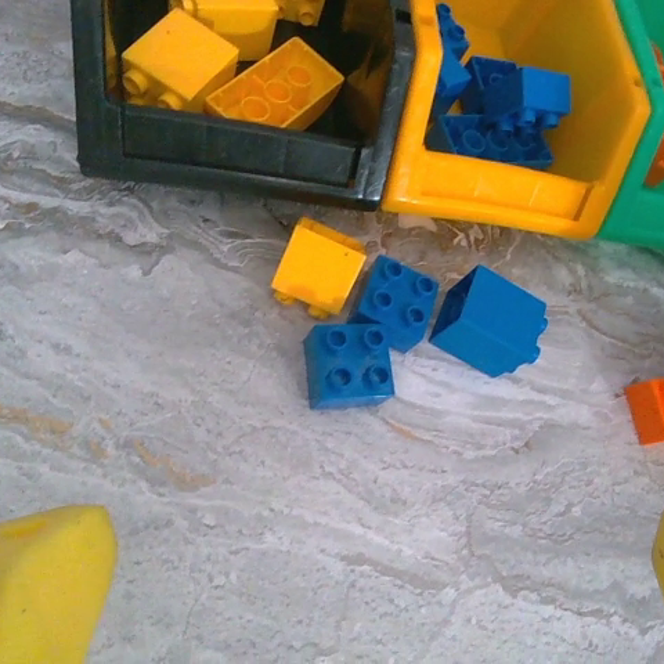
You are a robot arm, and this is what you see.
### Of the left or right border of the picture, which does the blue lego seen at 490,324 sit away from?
left

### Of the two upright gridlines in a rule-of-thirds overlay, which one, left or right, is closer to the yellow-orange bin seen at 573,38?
right

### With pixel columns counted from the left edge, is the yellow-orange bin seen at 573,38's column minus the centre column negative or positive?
positive

